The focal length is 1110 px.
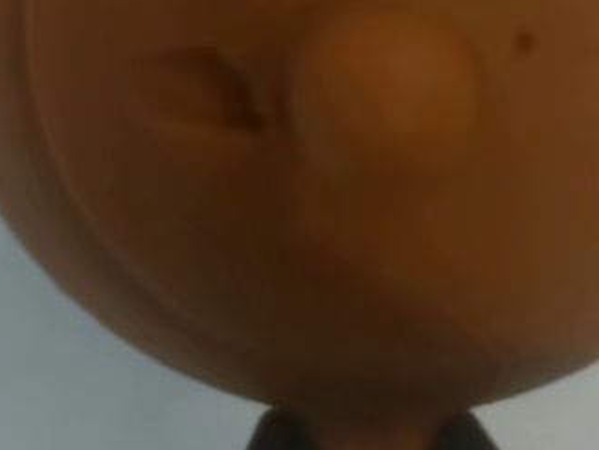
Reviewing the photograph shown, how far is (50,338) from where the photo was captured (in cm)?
22.0

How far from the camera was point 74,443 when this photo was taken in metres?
0.232

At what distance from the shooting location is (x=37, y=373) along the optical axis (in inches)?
8.72

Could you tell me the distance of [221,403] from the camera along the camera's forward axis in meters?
0.222

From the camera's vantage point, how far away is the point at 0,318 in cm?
21.5

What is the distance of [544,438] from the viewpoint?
0.216 m

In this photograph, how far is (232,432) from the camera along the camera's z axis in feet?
0.733

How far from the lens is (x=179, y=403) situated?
224 mm
